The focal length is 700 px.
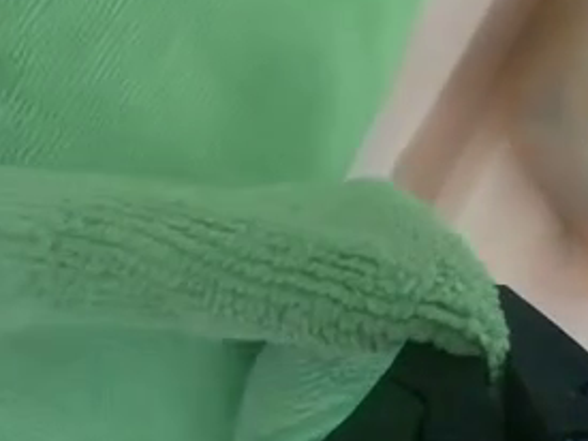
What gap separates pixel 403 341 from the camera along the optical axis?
9.0 cm

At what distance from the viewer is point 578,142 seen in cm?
27.9

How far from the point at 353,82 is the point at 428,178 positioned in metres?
0.05

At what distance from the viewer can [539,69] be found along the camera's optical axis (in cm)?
28.7

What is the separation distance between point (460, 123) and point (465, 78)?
0.02 meters

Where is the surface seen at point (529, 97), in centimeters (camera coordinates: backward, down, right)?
(-28.4, -5.3, 10.1)

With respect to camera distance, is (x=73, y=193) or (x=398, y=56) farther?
(x=398, y=56)

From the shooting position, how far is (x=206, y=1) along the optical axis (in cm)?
22.4

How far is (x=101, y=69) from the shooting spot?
0.21 meters

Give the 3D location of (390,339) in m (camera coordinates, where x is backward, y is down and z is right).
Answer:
(-0.092, 0.016, 0.013)

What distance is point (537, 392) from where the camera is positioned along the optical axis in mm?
68

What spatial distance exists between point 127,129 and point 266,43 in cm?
5.8

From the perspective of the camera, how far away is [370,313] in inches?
3.83

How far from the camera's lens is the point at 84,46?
20.4cm

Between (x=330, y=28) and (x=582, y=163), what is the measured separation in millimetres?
128

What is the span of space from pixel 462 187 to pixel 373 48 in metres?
0.07

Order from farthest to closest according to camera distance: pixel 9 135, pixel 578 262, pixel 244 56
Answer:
pixel 578 262, pixel 244 56, pixel 9 135

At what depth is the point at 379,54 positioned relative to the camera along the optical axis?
0.874 ft

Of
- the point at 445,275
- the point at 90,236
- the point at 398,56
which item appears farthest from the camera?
the point at 398,56

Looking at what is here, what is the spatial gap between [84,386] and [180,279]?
0.325 feet

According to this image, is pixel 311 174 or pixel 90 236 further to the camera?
pixel 311 174

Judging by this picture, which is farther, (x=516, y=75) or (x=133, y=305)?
(x=516, y=75)

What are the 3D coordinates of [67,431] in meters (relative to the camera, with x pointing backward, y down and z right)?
(-0.196, 0.056, -0.059)
